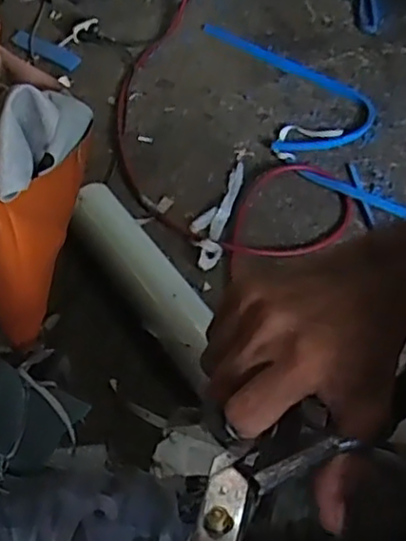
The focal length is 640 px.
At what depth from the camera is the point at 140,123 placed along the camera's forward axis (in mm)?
1580

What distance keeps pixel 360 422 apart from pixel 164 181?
1182 mm

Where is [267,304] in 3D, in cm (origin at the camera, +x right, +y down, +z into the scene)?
(3.1, 1.7, 33.1)

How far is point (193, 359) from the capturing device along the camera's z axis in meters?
1.091

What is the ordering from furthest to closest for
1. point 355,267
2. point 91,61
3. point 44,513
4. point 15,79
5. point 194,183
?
point 91,61
point 194,183
point 15,79
point 44,513
point 355,267

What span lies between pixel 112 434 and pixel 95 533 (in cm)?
66.0

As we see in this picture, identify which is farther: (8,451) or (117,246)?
(117,246)

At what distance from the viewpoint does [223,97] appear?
165.7 cm

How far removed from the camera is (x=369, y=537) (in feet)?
1.551

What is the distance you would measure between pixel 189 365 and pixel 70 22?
3.690 ft

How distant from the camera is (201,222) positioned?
140.9 centimetres

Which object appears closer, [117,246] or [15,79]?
[15,79]

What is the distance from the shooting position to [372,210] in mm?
1465

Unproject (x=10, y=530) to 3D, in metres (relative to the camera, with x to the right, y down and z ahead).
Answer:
(-0.141, 0.191, 0.454)

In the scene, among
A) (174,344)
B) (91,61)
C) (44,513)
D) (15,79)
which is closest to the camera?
(44,513)

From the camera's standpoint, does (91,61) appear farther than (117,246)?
Yes

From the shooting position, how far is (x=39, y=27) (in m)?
1.718

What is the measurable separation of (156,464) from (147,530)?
2.071 ft

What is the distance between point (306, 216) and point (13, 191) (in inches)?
42.29

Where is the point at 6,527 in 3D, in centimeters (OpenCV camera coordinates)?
(-14.5, 18.9, 45.4)

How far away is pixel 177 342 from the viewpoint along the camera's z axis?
112.1 cm

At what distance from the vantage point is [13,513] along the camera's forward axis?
1.505 feet

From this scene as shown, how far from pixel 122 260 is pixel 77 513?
76.4 cm
